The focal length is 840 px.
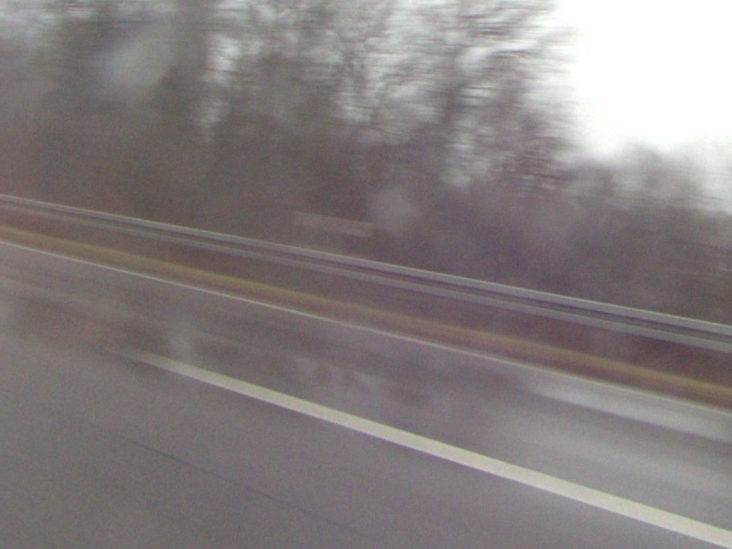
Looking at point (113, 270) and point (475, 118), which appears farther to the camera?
point (475, 118)

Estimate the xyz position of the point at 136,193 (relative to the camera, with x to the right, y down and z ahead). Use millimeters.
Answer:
(-8965, -3145, 35439)

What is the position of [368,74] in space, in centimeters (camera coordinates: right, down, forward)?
(14, -715, 3125)

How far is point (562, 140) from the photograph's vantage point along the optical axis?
123 feet

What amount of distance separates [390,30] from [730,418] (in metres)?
24.3

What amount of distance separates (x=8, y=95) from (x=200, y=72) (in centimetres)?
763

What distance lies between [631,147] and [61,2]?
119 ft

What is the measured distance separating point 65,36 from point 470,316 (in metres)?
20.4

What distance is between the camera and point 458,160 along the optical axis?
50020 mm

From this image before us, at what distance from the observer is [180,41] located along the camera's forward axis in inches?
1360

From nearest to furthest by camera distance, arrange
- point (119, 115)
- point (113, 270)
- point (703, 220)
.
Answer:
1. point (113, 270)
2. point (119, 115)
3. point (703, 220)

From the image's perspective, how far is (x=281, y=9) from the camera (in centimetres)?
3002

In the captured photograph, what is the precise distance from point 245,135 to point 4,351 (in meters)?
30.7

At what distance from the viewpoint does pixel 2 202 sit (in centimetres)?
1926

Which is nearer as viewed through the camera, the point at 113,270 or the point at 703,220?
the point at 113,270

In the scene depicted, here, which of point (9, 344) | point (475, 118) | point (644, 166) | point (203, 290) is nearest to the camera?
point (9, 344)

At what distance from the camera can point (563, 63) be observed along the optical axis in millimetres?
49940

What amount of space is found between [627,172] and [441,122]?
15.2 meters

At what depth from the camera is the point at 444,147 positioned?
48096 mm

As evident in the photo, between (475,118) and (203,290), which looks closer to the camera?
(203,290)

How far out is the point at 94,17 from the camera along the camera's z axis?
33.1 metres

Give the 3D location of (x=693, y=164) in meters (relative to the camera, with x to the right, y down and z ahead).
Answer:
(21.50, -6.96, 52.62)

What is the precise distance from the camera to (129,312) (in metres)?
10.4
